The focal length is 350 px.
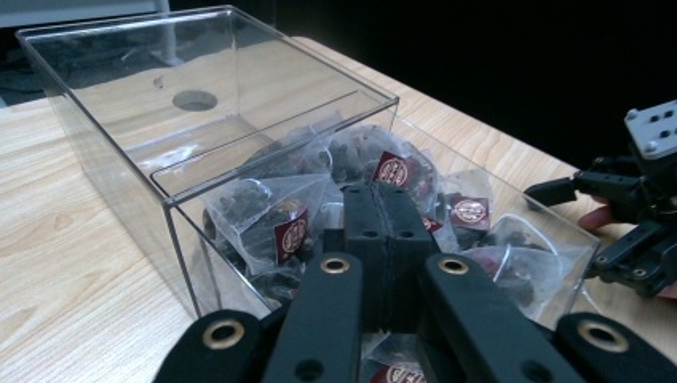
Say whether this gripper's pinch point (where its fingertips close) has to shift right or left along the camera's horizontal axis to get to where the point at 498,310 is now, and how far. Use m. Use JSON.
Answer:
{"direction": "right", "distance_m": 0.018}

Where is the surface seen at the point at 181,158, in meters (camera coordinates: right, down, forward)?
(-0.143, -0.030, 0.314)

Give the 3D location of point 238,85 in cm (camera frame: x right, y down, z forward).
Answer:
(-10.0, -10.7, 34.6)

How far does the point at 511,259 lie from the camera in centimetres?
14.9

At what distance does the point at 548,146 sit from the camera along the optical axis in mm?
742

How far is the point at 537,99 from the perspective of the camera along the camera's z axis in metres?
0.723

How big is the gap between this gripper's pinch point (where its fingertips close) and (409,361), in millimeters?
55

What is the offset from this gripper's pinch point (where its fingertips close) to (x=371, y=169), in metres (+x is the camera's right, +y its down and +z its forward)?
(0.009, -0.020, 0.085)

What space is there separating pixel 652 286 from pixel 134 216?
31.5 cm

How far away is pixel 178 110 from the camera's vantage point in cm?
32.1

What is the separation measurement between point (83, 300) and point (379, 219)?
0.214 m

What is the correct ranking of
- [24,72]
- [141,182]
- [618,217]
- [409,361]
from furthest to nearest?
[24,72] > [618,217] > [141,182] > [409,361]

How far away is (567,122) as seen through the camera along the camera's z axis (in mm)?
695

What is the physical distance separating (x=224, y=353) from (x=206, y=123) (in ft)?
1.110

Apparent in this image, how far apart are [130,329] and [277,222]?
0.443 feet

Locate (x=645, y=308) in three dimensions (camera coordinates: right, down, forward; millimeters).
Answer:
(240, 92, 269)

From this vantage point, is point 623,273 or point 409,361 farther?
point 623,273

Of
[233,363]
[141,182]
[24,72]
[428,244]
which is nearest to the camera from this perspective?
[233,363]

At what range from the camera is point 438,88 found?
2.958 ft

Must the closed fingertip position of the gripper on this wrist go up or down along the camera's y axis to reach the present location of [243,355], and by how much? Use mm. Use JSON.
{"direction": "down", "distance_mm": 17}

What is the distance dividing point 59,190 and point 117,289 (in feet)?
0.369

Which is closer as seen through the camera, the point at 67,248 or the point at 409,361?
the point at 409,361

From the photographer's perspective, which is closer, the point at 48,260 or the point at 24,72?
the point at 48,260

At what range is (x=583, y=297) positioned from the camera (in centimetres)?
26.9

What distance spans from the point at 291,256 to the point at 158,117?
23.7 cm

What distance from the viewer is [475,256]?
15.1 centimetres

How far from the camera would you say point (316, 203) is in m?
0.156
